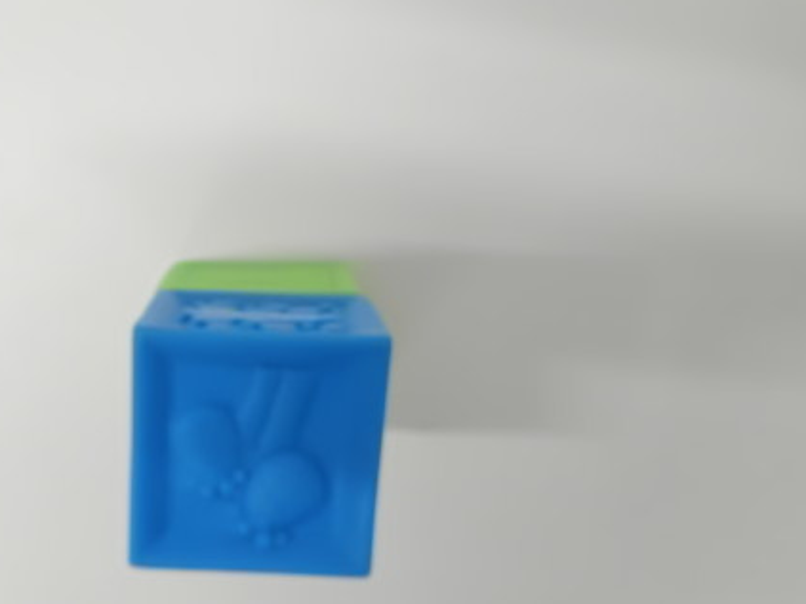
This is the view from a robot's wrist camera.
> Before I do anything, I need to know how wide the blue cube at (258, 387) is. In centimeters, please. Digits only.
5.2
